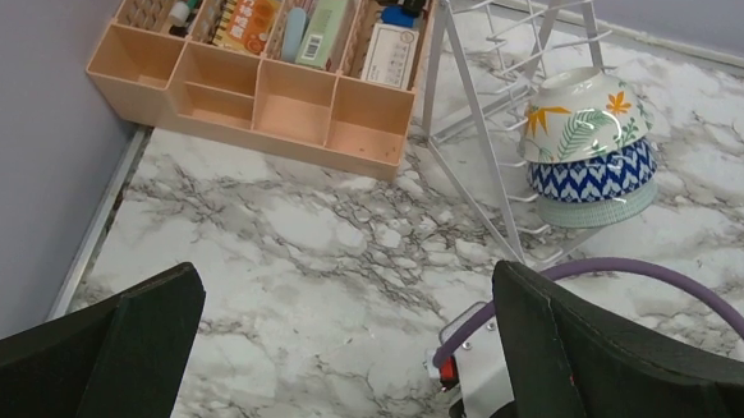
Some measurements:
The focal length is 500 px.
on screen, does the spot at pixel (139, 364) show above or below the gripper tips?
The spot at pixel (139, 364) appears below the gripper tips in the image.
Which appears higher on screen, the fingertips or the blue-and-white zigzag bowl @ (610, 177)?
The blue-and-white zigzag bowl @ (610, 177) is higher in the photo.
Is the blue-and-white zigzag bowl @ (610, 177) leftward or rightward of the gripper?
I'd say right.
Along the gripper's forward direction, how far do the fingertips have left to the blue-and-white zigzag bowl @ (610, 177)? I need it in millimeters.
Estimated 215 mm.
